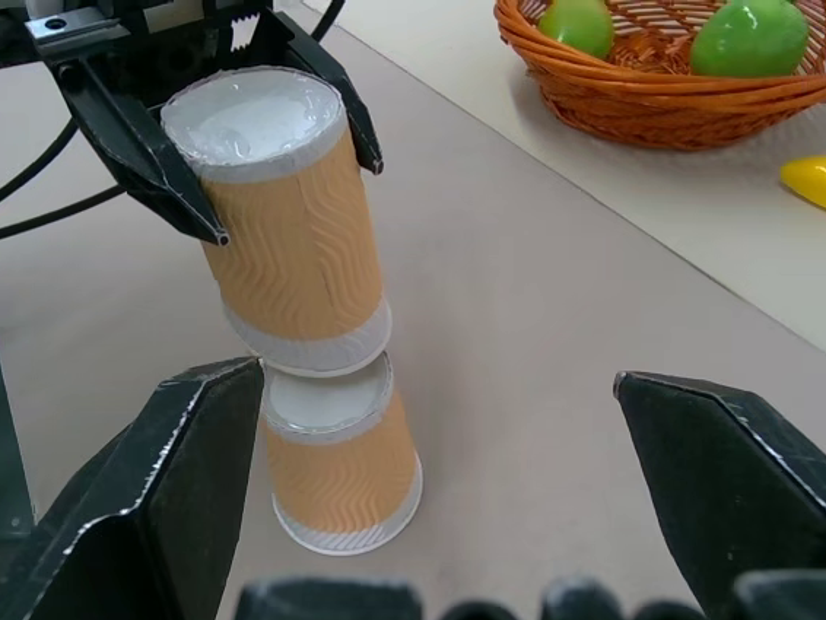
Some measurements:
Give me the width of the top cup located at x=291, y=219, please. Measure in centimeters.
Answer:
about 5.1 centimeters
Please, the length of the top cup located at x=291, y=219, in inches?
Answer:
about 3.8 inches
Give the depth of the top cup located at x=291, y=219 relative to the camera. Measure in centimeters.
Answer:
about 15.9 centimeters
